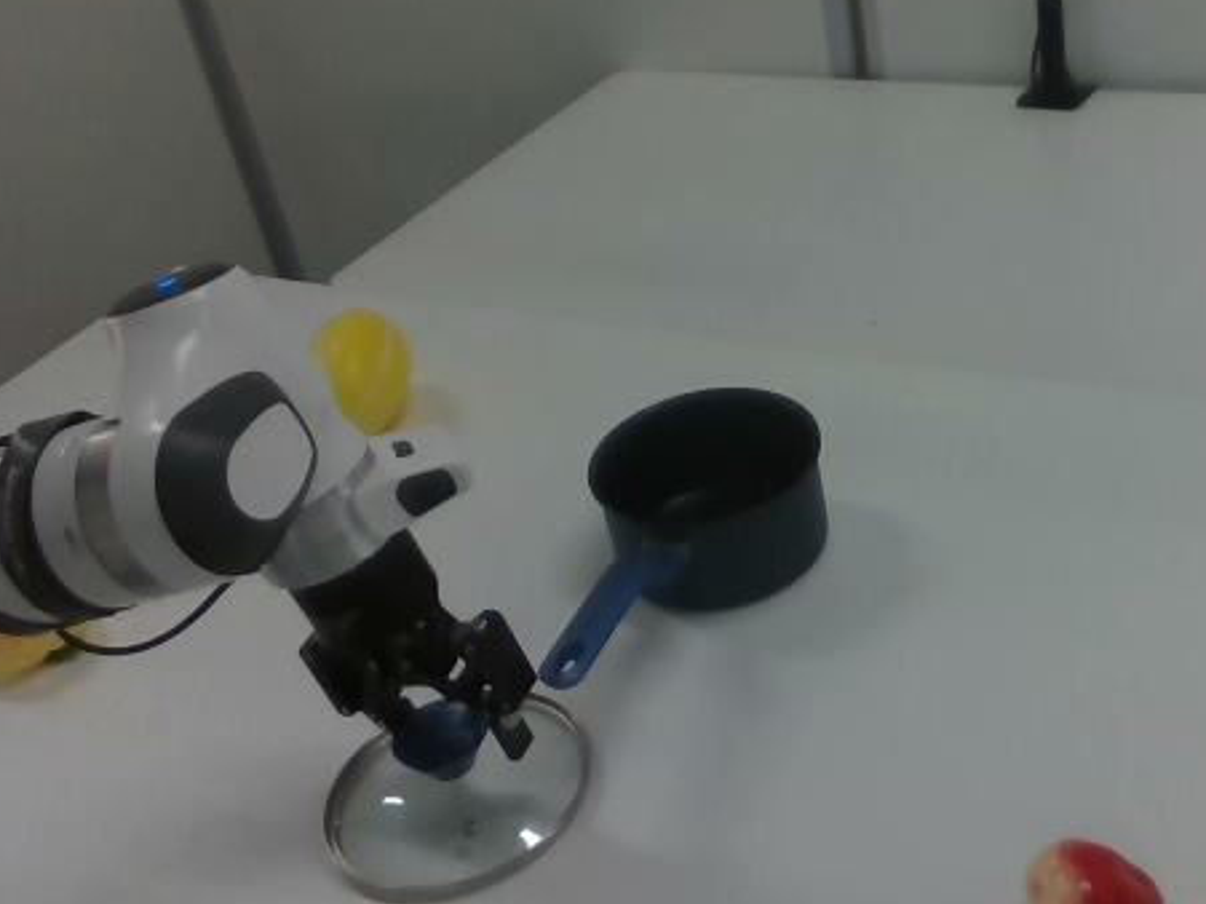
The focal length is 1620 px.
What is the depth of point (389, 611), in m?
0.93
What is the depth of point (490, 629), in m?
0.95
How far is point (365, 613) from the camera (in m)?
0.92
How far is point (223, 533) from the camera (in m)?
0.78
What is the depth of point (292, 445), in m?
0.82
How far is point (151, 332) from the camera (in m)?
0.81
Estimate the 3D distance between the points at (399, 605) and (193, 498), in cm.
18.4
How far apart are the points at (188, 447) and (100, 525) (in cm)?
5.6
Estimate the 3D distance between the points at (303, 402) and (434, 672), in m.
0.19
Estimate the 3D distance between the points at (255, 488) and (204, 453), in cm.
3.1
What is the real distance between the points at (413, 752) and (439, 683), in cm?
9.4
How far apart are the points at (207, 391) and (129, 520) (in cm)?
7.4
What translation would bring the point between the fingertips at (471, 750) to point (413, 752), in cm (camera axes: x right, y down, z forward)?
-3.9, 0.3, 0.6
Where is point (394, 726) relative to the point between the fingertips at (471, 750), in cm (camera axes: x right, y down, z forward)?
-4.7, -1.6, -0.6
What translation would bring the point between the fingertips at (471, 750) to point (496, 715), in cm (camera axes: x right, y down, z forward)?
2.5, -3.1, -5.2
